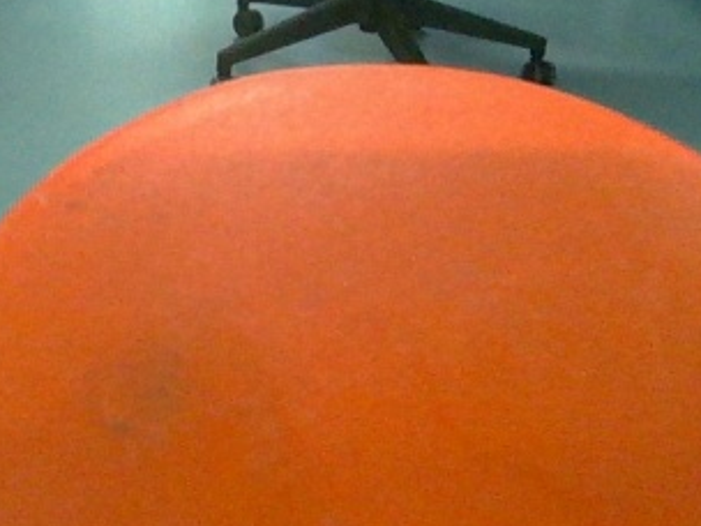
Of the spot at 549,190 and the spot at 206,504, the more remote from the camera is the spot at 549,190.
Of the spot at 526,379 and the spot at 487,130, the one with the larger depth is the spot at 487,130.
The depth at the spot at 430,169 is 9.8 cm.
The distance from the camera to the spot at 259,328 is 8.3 cm.
